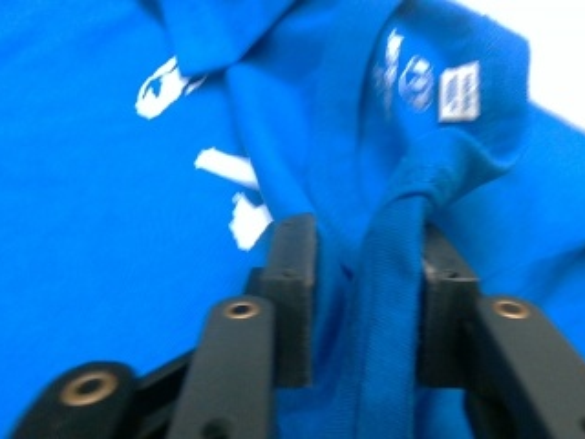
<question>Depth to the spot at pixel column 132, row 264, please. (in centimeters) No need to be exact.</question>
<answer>12 cm</answer>
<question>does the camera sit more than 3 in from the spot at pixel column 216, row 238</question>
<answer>yes</answer>
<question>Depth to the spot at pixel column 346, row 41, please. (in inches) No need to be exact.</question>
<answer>5 in</answer>
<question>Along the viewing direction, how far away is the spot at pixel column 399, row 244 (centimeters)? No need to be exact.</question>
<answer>8 cm</answer>
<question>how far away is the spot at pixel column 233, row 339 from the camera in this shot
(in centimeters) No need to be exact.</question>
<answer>6 cm</answer>
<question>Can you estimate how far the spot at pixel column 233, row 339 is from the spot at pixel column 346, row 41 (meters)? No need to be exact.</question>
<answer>0.11 m</answer>
